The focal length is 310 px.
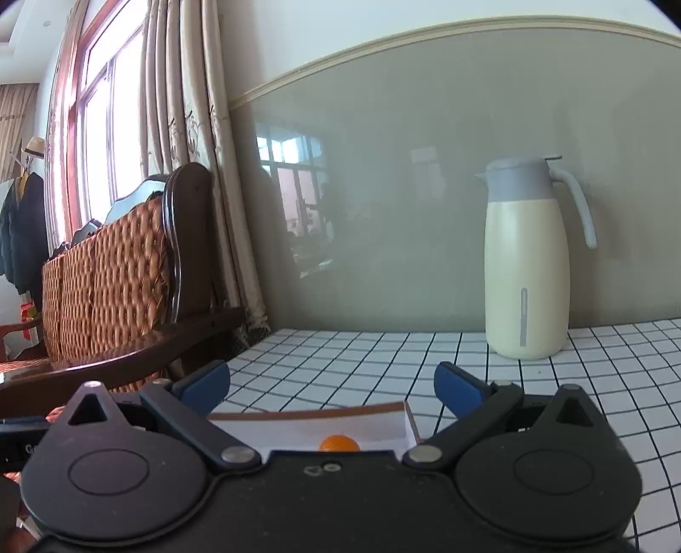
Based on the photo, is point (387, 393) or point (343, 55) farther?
point (343, 55)

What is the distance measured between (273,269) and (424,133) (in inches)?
17.13

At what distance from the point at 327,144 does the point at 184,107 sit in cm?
41.0

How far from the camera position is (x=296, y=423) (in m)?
0.290

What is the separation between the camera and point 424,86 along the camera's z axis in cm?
47.4

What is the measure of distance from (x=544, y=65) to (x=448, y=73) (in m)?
0.186

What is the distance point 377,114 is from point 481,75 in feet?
0.699

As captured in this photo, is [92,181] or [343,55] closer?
[343,55]

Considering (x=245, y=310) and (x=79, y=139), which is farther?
(x=79, y=139)

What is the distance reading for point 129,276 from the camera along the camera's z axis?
0.656 meters

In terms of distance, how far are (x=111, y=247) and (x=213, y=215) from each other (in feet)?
1.170

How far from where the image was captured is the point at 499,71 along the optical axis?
1.322 ft

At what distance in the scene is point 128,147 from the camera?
105.9 cm

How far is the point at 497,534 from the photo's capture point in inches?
1.32

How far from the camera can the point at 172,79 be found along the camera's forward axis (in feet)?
2.061

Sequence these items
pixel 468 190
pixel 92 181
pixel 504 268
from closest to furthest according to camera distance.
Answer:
1. pixel 504 268
2. pixel 468 190
3. pixel 92 181

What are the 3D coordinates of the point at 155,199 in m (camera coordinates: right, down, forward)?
(-0.406, -0.202, 0.623)

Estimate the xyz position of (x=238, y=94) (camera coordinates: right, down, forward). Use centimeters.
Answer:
(-23.9, -48.6, 66.5)

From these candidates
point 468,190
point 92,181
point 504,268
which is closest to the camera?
point 504,268

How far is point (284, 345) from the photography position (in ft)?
1.946

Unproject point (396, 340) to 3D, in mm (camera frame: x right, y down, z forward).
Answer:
(110, 91, 537)

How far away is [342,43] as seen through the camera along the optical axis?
1.726ft

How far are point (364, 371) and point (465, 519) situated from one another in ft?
1.373
